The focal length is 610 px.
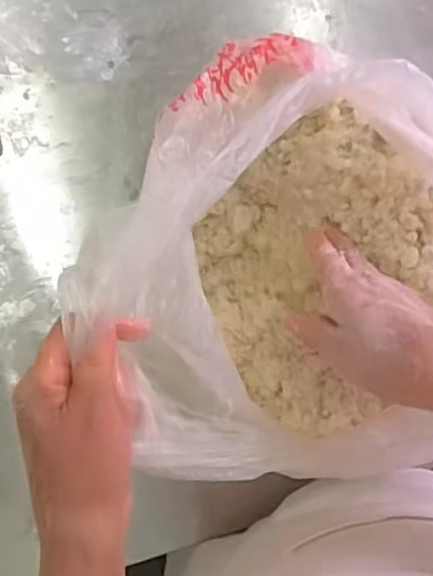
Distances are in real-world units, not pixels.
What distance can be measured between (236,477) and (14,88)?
1.325 ft

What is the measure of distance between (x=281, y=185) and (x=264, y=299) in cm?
9.1

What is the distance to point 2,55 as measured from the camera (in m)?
0.553

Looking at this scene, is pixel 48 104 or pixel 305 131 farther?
pixel 48 104

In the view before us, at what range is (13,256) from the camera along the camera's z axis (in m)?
0.559

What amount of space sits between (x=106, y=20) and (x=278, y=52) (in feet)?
0.727

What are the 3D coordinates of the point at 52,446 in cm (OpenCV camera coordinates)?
(-8.4, 8.1, 31.3)

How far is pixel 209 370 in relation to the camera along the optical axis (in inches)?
15.03

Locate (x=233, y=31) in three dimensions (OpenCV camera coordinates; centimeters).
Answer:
(1.6, -24.3, 56.2)

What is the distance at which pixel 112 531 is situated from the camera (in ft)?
1.081

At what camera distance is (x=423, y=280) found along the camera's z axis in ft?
1.441

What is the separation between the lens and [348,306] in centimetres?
38.7

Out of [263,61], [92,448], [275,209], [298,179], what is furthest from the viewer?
[275,209]

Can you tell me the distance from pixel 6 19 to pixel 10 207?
0.593 feet

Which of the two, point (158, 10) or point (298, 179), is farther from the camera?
point (158, 10)

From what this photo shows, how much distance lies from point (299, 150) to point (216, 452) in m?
0.223

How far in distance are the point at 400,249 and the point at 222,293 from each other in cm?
14.1

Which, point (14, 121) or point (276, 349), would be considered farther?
point (14, 121)

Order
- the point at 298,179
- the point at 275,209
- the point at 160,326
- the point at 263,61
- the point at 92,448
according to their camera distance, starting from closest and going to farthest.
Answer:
the point at 92,448 < the point at 160,326 < the point at 263,61 < the point at 298,179 < the point at 275,209

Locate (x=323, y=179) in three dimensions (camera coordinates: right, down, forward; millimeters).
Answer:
(79, -82, 459)

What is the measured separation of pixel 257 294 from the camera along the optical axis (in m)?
0.496

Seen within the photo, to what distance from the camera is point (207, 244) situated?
1.735ft

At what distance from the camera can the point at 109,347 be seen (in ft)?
1.093
